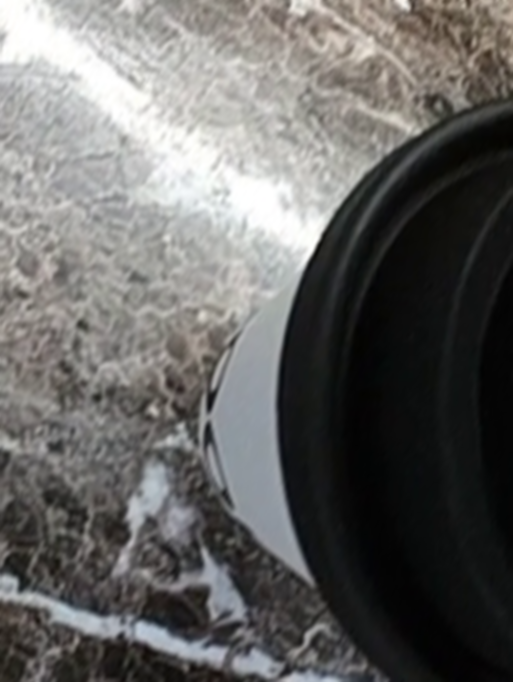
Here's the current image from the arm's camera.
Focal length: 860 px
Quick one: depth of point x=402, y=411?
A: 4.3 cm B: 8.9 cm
B
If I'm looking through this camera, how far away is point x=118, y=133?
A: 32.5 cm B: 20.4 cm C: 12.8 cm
B
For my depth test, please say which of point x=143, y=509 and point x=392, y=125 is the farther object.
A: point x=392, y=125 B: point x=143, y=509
A
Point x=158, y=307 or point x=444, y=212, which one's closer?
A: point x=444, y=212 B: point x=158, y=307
A
